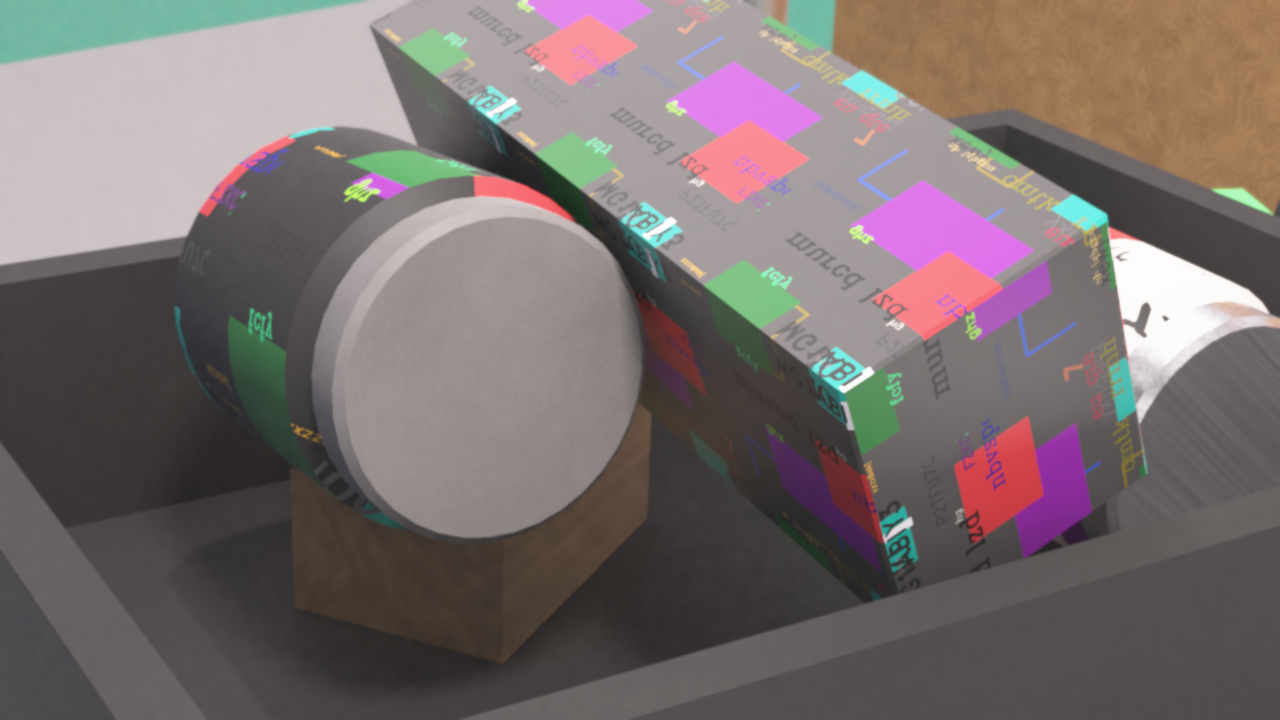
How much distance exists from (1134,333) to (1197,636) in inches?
4.49

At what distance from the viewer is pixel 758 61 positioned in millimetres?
493

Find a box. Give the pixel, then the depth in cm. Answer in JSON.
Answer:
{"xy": [807, 271], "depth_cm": 43.1}

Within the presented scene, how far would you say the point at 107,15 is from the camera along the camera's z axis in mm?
3577

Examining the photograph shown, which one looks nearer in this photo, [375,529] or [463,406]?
[463,406]

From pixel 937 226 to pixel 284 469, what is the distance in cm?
24.7

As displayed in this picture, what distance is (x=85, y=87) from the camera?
0.970 m

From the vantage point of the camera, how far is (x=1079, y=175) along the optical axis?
2.237 feet

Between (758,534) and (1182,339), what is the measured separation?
0.419 ft

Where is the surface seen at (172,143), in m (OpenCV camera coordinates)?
(-0.193, -0.089, 0.900)

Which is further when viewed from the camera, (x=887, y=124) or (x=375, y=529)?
(x=375, y=529)

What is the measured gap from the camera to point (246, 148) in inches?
35.34

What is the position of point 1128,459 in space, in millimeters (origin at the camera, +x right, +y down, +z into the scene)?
(103, 21, 458)

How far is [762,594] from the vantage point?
22.16 inches

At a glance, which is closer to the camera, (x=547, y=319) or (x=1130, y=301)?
(x=547, y=319)

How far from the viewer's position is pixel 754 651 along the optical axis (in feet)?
1.302

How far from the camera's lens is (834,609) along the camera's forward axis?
0.557 m

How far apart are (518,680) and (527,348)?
0.325ft
